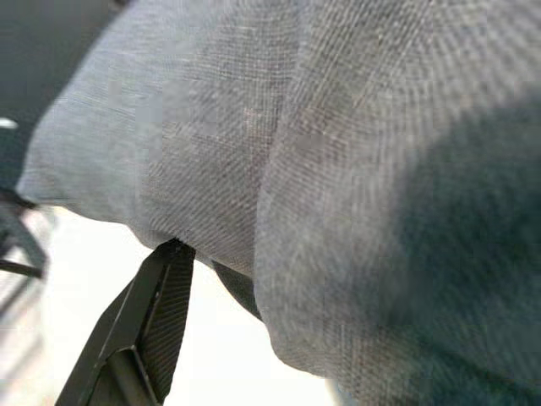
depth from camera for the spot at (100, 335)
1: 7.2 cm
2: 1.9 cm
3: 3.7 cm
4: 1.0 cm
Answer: 1: 7.2 cm
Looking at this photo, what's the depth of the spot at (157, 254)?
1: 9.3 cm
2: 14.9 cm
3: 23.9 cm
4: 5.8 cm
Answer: 1: 9.3 cm
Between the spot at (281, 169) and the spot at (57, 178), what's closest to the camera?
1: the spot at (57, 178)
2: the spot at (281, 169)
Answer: 2: the spot at (281, 169)
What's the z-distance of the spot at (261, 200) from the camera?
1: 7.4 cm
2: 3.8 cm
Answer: 1: 7.4 cm
